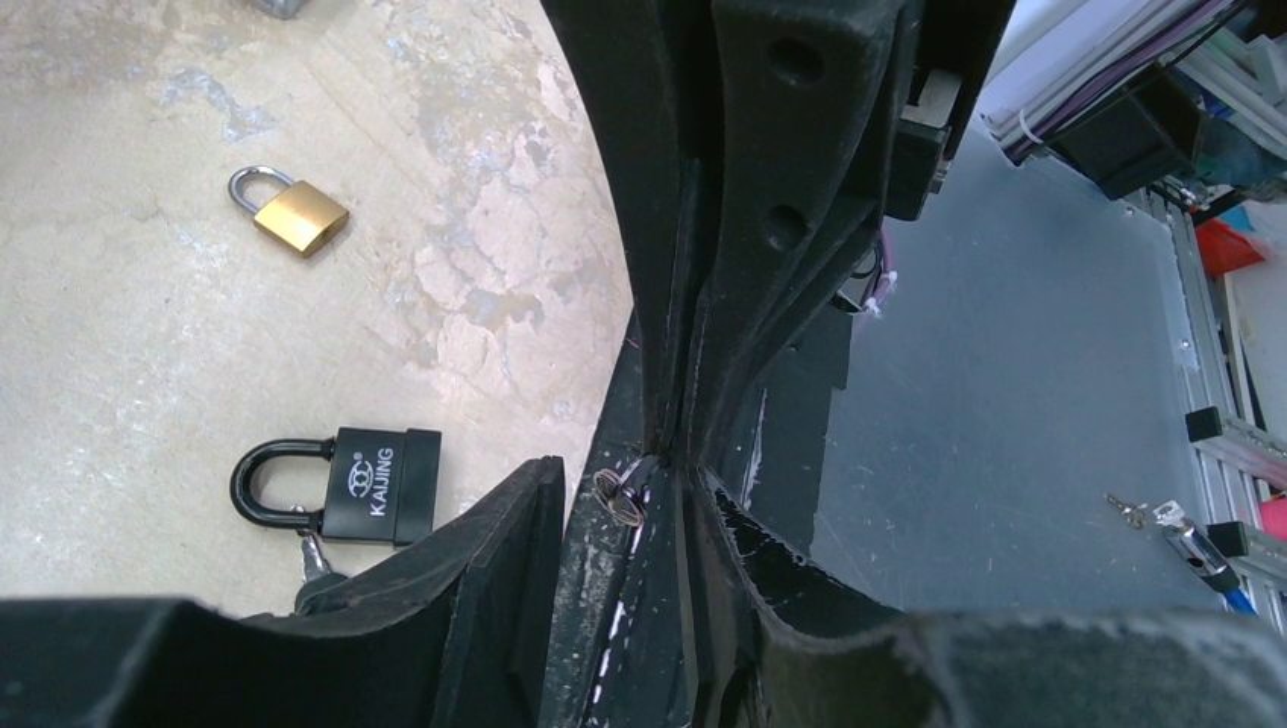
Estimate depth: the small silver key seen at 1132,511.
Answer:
53.2 cm
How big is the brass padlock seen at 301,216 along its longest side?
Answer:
6.2 cm
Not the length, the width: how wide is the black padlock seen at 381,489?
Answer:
4.8 cm
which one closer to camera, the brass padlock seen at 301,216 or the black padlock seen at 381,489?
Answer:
the black padlock
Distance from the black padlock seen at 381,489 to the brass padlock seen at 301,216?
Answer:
15.8 cm
